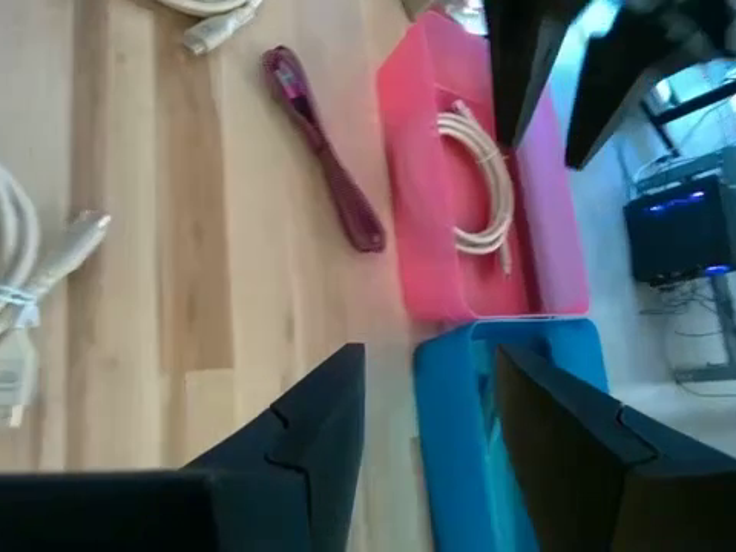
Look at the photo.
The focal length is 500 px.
Suppose a fan blew on the blue bin seen at x=480, y=522 from the side that faces away from the centre of the picture. Which way would it get pushed, right or left?
Left
To set a sponge in the same half of the image as the part of the blue bin seen at x=480, y=522, should the robot put it in the right or left half?
Right
